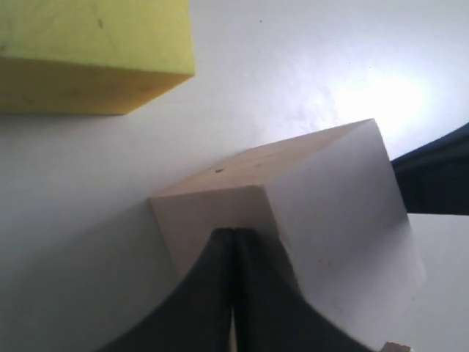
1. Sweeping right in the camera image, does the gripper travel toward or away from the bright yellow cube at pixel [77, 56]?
away from
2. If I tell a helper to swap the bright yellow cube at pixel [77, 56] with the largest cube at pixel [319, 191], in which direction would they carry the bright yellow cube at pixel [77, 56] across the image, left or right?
right
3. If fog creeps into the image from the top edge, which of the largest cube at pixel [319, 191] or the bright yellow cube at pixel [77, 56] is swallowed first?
the bright yellow cube
